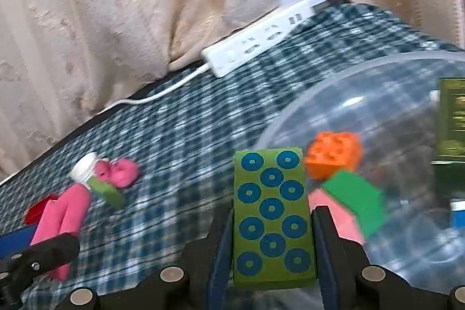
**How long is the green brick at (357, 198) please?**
4cm

